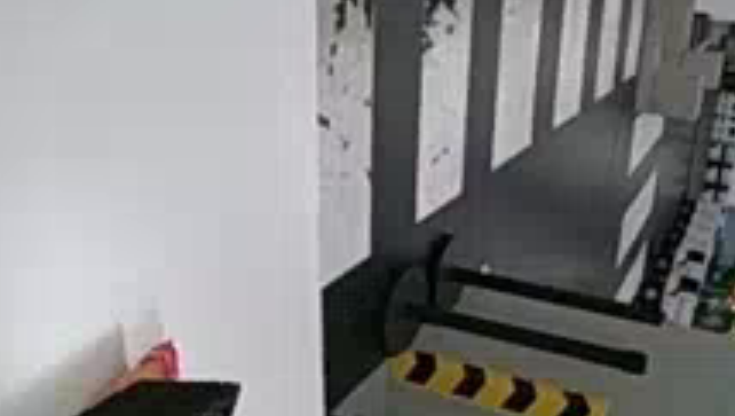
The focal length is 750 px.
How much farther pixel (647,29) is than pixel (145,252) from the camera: 560cm.
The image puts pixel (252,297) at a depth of 65cm.
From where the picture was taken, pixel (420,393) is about 281cm away.
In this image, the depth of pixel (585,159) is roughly 497cm.
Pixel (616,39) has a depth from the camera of 515cm.
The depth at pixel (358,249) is 239cm.
